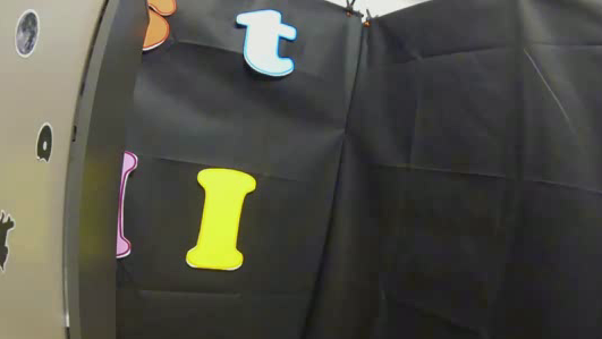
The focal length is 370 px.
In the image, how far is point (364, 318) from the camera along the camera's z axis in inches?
36.47

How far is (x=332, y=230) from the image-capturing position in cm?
109.0

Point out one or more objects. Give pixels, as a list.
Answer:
- door (7, 314)

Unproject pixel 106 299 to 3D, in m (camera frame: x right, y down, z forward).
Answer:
(-0.336, 0.246, 0.520)

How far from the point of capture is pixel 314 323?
1.039 m

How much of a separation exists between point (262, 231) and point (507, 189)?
670 millimetres

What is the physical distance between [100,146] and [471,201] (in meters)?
0.767

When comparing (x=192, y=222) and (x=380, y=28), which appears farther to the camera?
(x=380, y=28)

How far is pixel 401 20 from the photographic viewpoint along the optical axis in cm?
112.0

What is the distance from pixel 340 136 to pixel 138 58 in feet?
2.192

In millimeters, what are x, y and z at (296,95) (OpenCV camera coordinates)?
(-7, -259, 1100)

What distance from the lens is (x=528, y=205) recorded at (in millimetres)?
680

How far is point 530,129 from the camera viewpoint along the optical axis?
0.719 metres

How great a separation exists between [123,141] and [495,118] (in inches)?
32.41

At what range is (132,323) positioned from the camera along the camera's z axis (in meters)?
0.821

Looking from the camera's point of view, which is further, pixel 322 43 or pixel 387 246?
pixel 322 43

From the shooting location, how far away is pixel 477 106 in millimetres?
838

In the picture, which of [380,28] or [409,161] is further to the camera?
[380,28]
